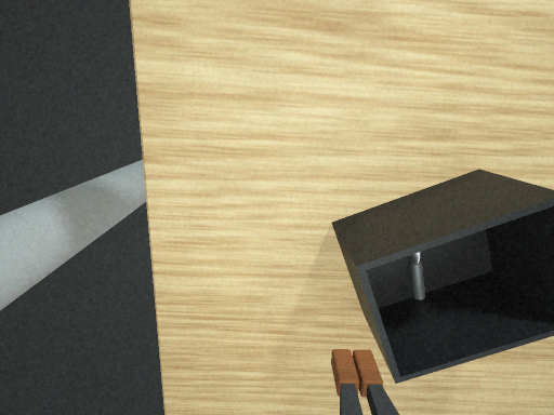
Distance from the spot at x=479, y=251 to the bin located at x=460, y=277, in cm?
2.6 centimetres
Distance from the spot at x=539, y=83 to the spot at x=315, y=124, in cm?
15.2 centimetres
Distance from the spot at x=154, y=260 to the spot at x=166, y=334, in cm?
7.1 centimetres
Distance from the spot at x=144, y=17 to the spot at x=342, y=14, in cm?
12.2 centimetres
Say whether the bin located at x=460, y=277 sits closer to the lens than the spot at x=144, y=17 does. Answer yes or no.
no
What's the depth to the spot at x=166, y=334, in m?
0.254 metres
